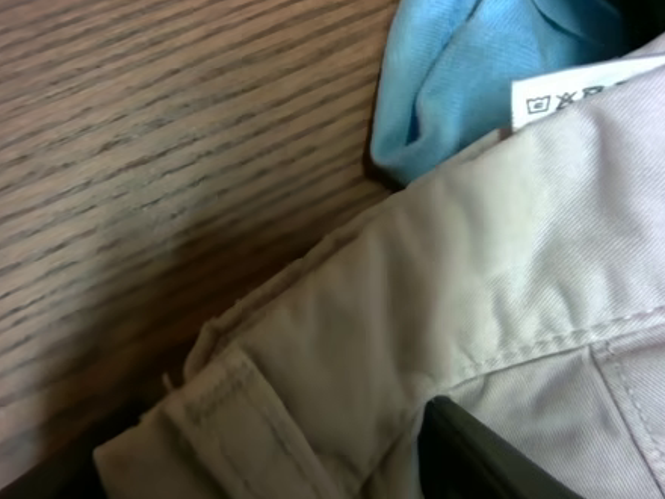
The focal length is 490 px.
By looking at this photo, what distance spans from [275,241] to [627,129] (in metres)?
0.08

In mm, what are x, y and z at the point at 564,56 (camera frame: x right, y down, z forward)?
(55, -46, 122)

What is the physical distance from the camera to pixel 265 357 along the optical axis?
3.61 inches

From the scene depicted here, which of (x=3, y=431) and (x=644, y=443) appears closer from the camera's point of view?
(x=3, y=431)

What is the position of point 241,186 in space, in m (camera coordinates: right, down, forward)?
(-0.019, -0.013, 0.102)

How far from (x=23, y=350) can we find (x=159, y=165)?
45 millimetres

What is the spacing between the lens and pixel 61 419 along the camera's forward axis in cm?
9.2

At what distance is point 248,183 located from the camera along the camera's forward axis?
103 mm

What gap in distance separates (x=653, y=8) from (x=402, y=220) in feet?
0.27

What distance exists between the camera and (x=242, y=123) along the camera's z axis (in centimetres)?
10.2

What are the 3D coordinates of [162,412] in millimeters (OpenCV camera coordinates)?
(-29, 28, 83)

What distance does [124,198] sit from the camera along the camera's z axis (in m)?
0.10

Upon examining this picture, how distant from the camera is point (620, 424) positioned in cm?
11.4

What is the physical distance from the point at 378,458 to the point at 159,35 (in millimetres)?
95

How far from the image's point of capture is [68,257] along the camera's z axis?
0.09 m

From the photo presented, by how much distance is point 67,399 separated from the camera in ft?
0.30

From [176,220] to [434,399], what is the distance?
0.201 feet

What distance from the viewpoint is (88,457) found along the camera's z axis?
6.4 cm

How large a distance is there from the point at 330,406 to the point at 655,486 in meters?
0.08

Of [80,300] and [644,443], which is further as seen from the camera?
[644,443]
